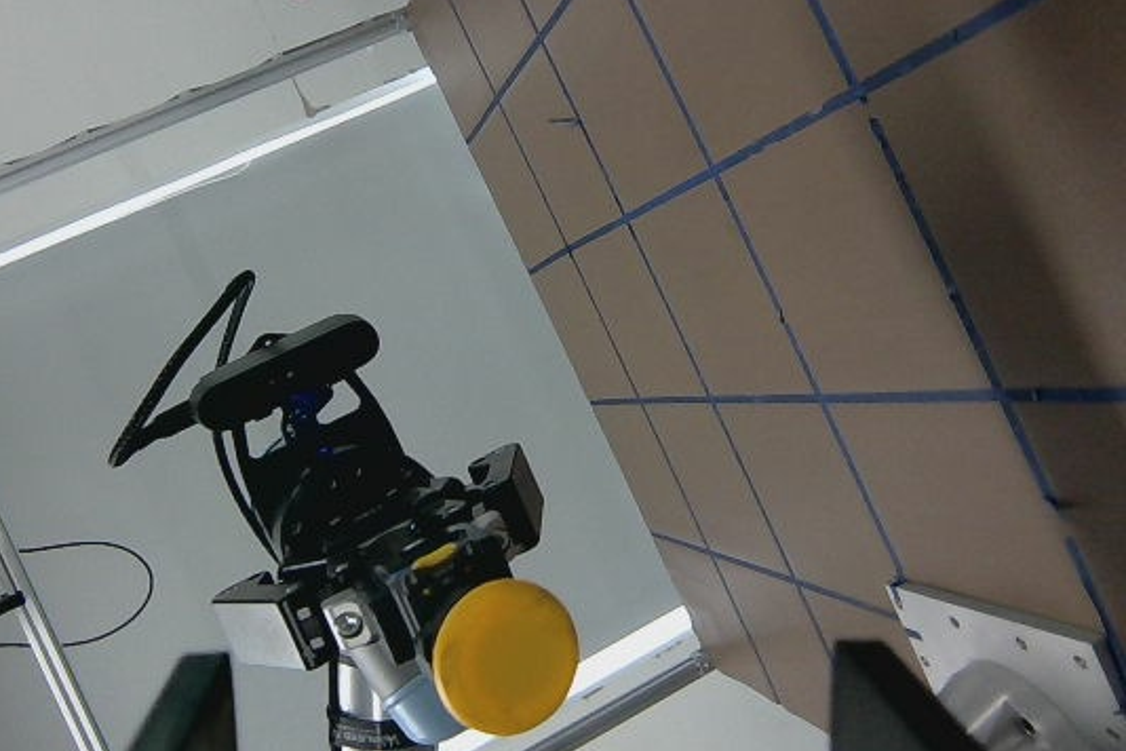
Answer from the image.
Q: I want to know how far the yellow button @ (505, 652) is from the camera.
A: It's roughly 9 in from the lens.
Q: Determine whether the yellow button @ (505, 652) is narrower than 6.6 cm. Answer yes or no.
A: yes
